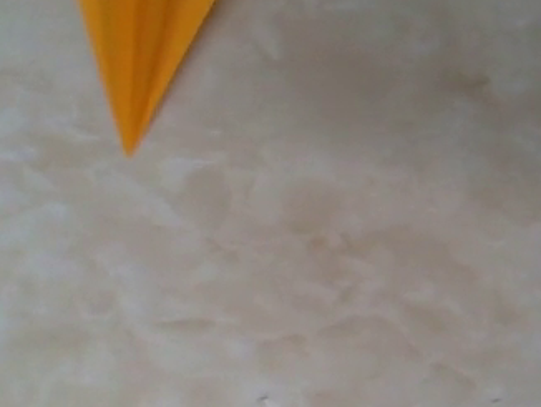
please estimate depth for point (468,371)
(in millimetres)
247 mm
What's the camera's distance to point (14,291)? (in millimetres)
277 mm
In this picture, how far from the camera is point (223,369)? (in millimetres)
261 mm
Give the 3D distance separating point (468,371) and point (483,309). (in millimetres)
25 mm
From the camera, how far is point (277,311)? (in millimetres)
261 mm
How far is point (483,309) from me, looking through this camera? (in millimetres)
250 mm
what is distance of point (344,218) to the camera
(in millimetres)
263 mm
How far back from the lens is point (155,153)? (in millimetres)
277 mm
